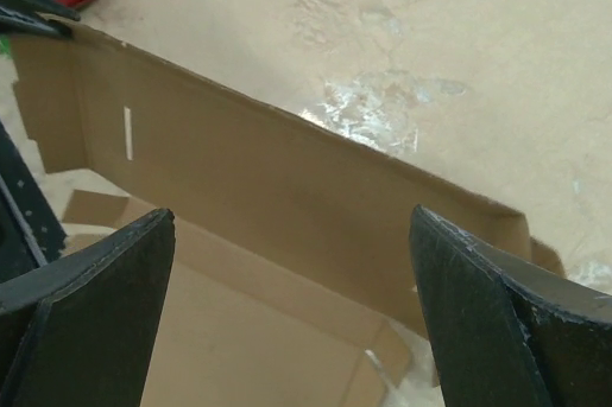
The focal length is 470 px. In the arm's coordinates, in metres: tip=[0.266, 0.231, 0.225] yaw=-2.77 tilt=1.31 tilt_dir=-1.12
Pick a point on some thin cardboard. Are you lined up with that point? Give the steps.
Thin cardboard: at (292, 273)
Where the gripper would land, going straight down: (374, 298)
Gap right in the image: about -0.058 m
Gap up in the image: about 0.020 m
Image right, in the arm's axes = (cos(yaw), sin(yaw)) = (cos(-2.77), sin(-2.77)) = (-0.932, -0.363)
Image up, in the arm's axes = (-sin(yaw), cos(yaw)) = (0.363, -0.932)
Move = gap right * image right + gap up * image up = -0.058 * (-0.932, -0.363) + 0.020 * (0.363, -0.932) = (0.061, 0.002) m
Target = tip + move = (0.266, 0.231) + (0.061, 0.002) = (0.327, 0.233) m
Length of the move = sqrt(0.061^2 + 0.002^2) = 0.061 m
Lined up (within 0.02 m)? 0.061 >= 0.02, so no
